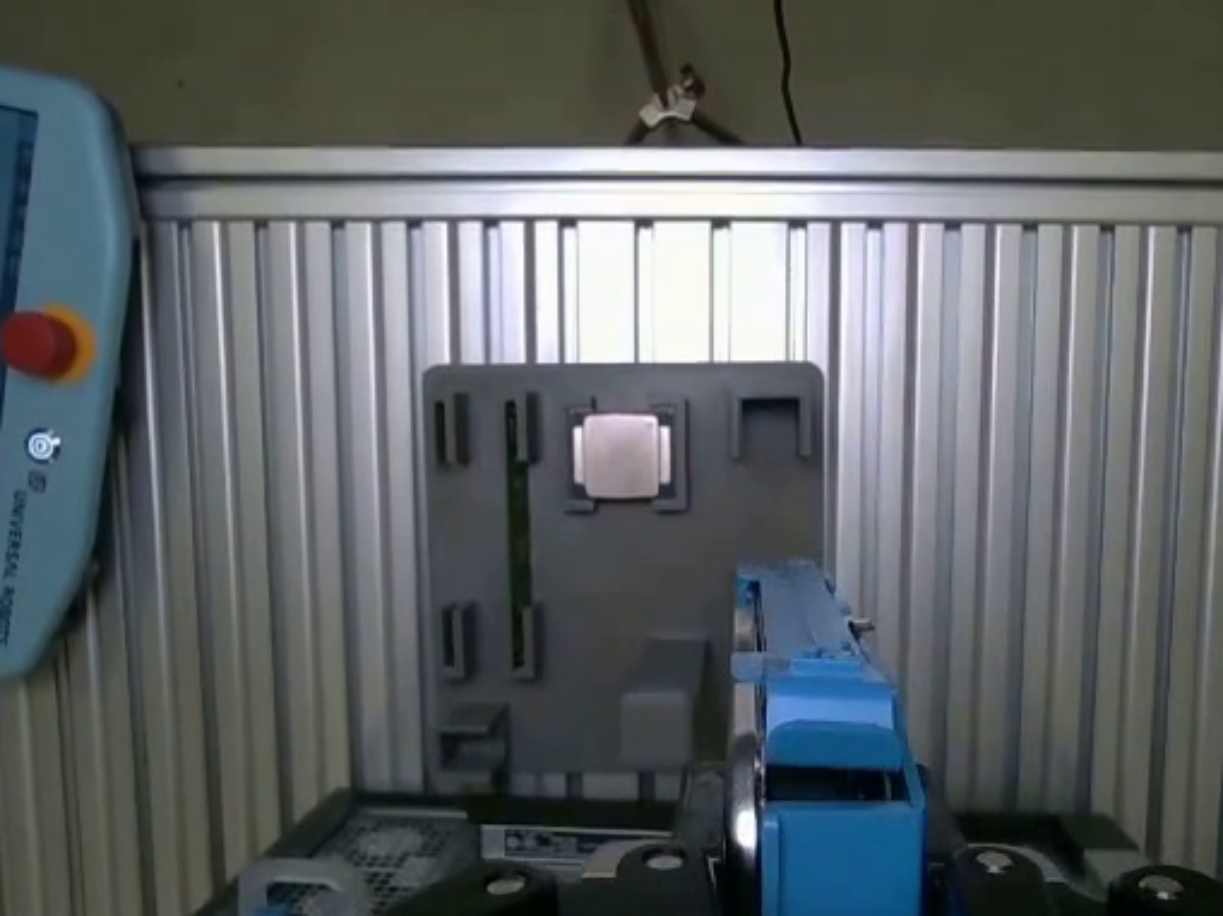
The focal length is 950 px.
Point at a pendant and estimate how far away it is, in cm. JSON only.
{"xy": [27, 373], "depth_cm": 44.0}
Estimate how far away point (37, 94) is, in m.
0.441
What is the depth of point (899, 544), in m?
0.495
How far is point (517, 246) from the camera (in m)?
0.482
